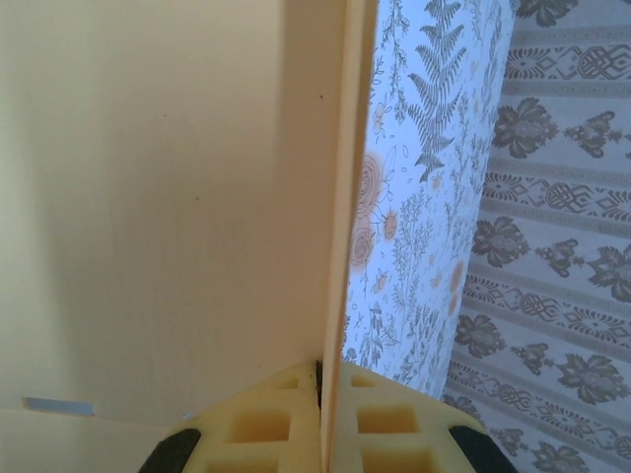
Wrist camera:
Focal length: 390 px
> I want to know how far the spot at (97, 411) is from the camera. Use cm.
13.5 centimeters
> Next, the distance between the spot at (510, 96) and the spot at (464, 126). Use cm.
14.1 centimeters
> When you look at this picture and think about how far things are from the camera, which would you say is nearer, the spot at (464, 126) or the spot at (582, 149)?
the spot at (464, 126)
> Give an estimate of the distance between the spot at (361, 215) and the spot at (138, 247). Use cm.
15.9 centimeters
